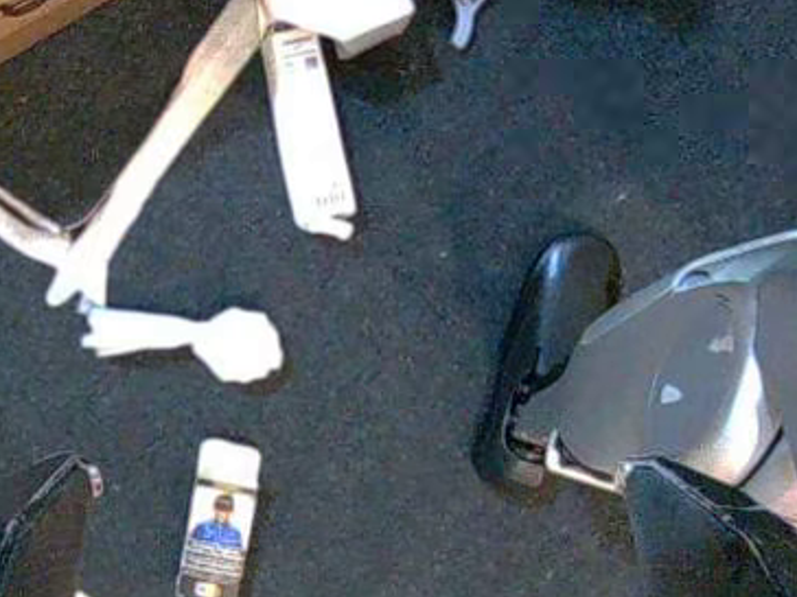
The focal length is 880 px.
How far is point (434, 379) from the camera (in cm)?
65.3
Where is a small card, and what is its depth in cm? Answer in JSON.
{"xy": [222, 525], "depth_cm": 64.9}
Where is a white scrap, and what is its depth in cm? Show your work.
Position in the image: (187, 337)
Opposite edges: (81, 341), (280, 346)
Apparent span = √((280 - 81)² + (346 - 341)²) = 199 px
True span ≈ 14.5 cm
Depth = focal length · true span / apparent span = 880 · 14.5 / 199 = 64.1 cm
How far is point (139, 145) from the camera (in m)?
0.625
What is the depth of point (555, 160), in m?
0.628
